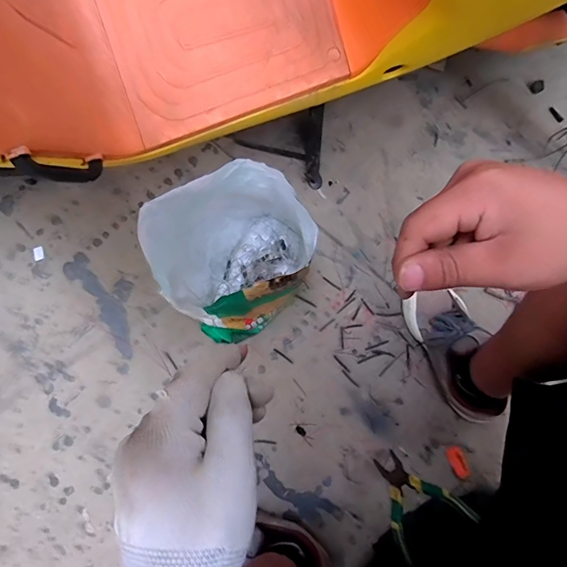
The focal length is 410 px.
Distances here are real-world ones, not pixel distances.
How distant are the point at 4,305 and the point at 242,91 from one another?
600mm

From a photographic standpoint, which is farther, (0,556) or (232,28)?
(0,556)

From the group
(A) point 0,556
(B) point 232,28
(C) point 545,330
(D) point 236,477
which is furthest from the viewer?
(A) point 0,556

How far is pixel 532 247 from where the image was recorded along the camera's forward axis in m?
0.222

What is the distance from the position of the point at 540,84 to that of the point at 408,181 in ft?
1.213

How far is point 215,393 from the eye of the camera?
0.242 meters

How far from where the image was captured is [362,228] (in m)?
0.821

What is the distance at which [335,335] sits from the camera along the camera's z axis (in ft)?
2.548

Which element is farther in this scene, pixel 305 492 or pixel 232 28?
pixel 305 492

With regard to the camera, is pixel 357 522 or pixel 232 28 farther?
pixel 357 522

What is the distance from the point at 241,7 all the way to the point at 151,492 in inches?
25.16

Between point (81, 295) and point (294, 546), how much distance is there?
56.9 cm

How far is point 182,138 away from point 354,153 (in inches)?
15.13

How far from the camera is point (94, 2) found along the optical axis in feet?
1.901

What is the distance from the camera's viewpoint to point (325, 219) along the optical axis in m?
0.825

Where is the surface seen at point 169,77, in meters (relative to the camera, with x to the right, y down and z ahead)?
(-0.167, -0.302, 0.607)

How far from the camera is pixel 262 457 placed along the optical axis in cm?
72.1

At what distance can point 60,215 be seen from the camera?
827 mm

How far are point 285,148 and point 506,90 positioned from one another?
1.650ft

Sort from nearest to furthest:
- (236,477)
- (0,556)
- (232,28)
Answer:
(236,477) → (232,28) → (0,556)

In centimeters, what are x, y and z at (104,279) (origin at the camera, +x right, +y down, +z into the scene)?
(-34.6, -0.8, 79.7)

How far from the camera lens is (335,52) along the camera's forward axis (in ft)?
2.046

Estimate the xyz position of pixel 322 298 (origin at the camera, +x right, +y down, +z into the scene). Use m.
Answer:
(0.074, 0.028, 0.792)
